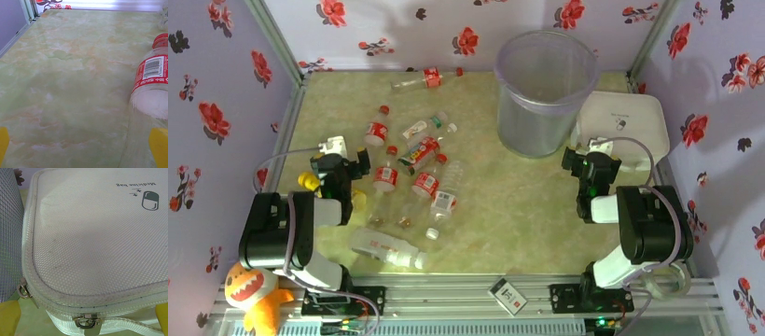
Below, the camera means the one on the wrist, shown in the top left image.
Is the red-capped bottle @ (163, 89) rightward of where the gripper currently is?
yes
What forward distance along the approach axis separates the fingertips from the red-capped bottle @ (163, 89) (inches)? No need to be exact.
2 inches
